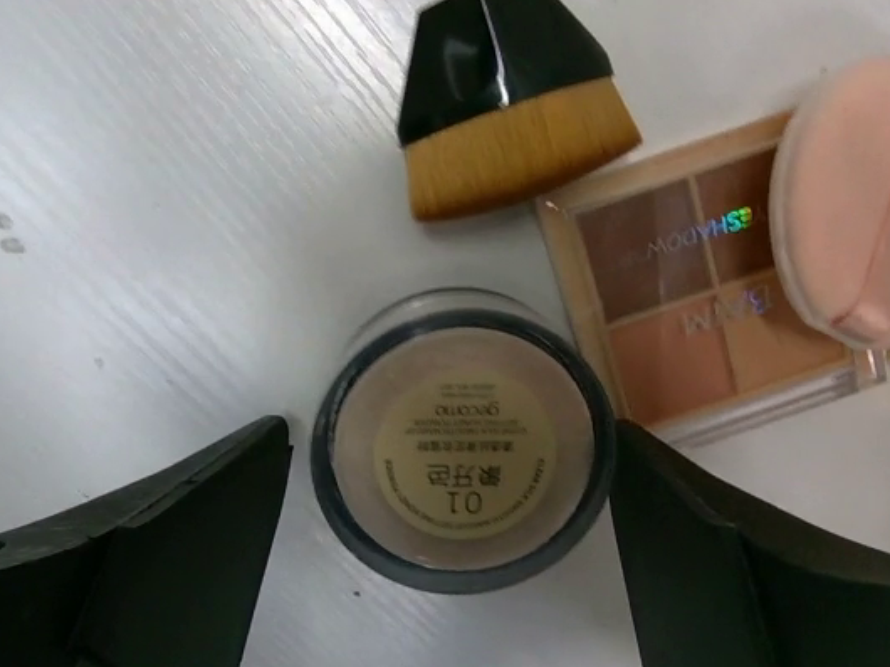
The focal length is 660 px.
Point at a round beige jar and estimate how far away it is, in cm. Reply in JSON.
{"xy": [459, 456], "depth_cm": 11.9}
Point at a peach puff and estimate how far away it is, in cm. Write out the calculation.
Location: (872, 195)
Opposite edges: (873, 59), (873, 350)
Apparent span = 350 − 59 = 291 px
Real span ≈ 5.7 cm
Depth = focal length × real span ÷ apparent span = 660 × 5.7 ÷ 291 = 12.9 cm
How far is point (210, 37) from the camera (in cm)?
13.1
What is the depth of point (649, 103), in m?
0.141
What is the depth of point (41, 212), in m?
0.137
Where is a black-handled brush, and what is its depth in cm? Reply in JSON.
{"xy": [506, 93], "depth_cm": 11.8}
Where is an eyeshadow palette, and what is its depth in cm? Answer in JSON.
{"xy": [691, 288], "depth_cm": 14.6}
